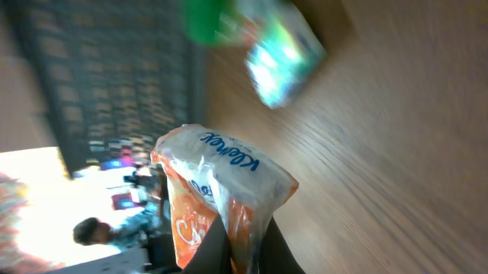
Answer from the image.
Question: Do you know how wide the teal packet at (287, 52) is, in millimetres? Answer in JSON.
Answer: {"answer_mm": 76}

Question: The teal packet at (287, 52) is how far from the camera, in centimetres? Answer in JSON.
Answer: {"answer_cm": 19.7}

